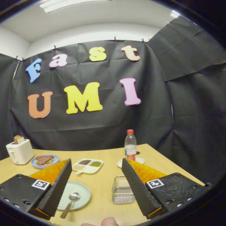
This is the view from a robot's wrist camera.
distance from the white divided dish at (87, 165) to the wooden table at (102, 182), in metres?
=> 0.167 metres
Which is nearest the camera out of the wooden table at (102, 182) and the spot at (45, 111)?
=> the wooden table at (102, 182)
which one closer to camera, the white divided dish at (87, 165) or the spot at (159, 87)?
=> the white divided dish at (87, 165)
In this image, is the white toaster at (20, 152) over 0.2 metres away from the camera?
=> yes
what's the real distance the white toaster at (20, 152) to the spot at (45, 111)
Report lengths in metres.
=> 0.596 metres
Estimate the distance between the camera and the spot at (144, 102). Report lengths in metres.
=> 1.002 metres
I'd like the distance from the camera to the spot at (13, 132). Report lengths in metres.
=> 0.717 metres
